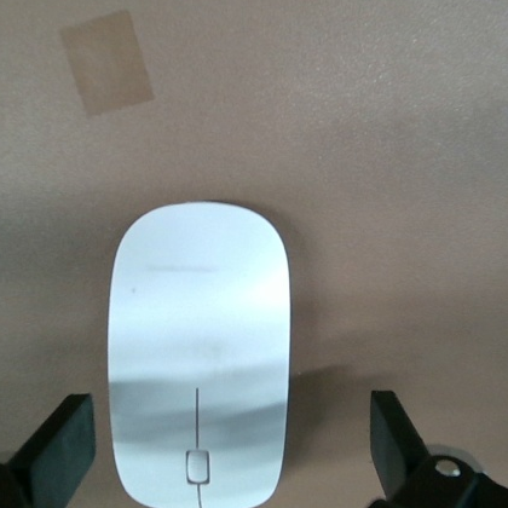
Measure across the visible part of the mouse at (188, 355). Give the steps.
Physical size ~ 5.8 cm
Opposite edges: (108, 355), (289, 355)
Size in pixels = 289 - 108 = 181 px
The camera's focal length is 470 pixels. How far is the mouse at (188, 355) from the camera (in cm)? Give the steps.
Depth = focal length * physical size / size in pixels = 470 * 5.8 / 181 = 15.1 cm
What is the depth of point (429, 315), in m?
0.168
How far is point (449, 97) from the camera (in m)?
0.158
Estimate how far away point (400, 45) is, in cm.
15.5
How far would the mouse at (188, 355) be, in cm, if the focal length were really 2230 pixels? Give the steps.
Depth = focal length * physical size / size in pixels = 2230 * 5.8 / 181 = 71.5 cm
